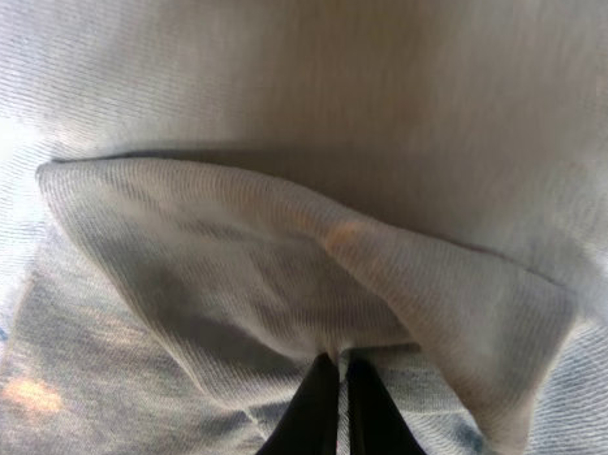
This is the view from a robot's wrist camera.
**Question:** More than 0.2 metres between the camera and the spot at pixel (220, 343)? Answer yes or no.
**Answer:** No.

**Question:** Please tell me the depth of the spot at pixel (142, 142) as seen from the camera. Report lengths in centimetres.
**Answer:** ~8.6 centimetres.

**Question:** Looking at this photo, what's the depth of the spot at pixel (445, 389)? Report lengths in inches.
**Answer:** ~3.6 inches.

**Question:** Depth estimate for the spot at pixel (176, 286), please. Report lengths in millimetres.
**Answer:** ~97 millimetres.

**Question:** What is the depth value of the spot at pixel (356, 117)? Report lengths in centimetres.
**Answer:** ~7.5 centimetres.

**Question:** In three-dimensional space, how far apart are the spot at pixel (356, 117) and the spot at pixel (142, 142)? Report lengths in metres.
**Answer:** ~0.042 metres.

